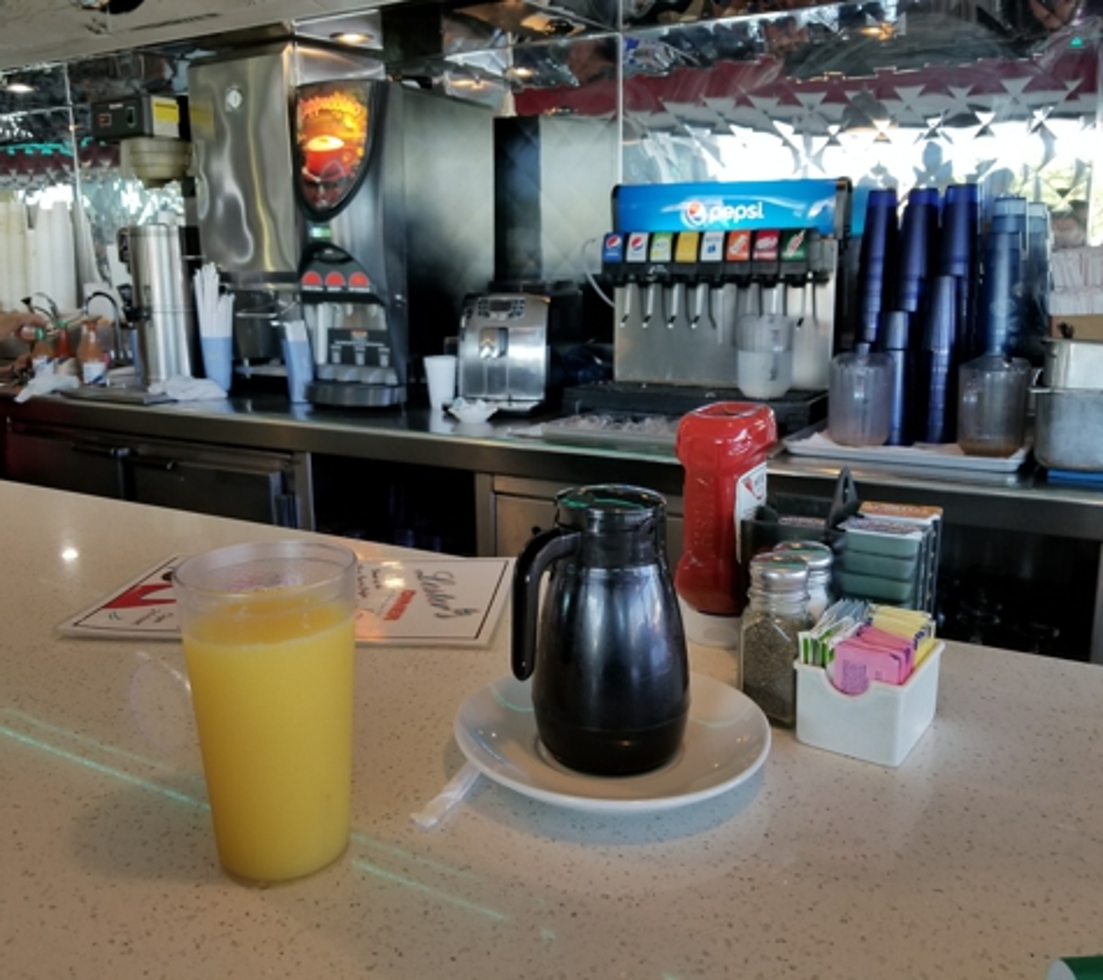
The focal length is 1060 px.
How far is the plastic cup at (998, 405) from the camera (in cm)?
209.8
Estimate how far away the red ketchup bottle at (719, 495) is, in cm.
110.5
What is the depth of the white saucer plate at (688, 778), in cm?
83.4
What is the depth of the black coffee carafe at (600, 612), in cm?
79.0
